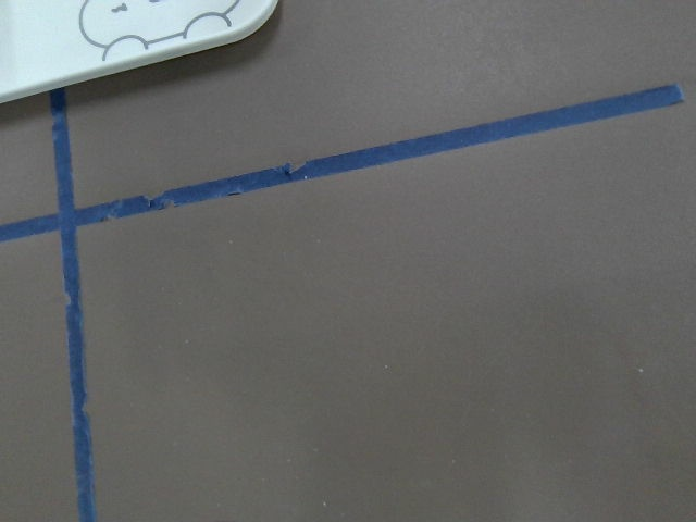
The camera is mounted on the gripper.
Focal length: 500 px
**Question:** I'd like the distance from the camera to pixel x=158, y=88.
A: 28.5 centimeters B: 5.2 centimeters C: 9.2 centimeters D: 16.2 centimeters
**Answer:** A: 28.5 centimeters

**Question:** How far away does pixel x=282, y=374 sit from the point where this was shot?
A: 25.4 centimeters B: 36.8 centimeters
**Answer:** A: 25.4 centimeters

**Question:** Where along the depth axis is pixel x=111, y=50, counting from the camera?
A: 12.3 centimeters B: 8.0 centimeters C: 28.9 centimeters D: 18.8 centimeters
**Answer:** C: 28.9 centimeters

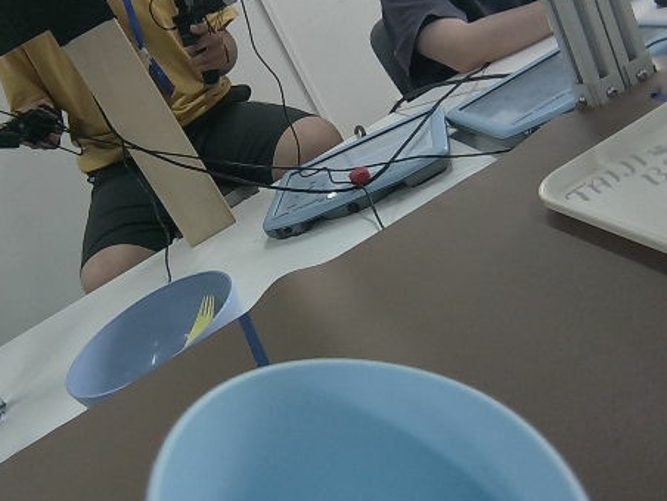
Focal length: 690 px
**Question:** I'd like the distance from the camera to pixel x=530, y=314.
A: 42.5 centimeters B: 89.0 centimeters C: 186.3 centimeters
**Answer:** A: 42.5 centimeters

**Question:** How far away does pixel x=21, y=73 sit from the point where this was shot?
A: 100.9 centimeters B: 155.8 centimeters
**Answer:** B: 155.8 centimeters

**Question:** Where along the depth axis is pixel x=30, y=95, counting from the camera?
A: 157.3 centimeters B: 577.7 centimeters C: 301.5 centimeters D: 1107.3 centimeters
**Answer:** A: 157.3 centimeters

